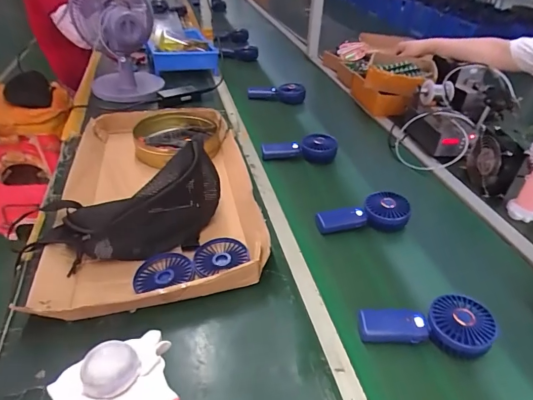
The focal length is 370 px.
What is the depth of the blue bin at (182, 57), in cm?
129.6
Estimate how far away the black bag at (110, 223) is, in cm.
61.0
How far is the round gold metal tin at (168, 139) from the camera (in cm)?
87.8
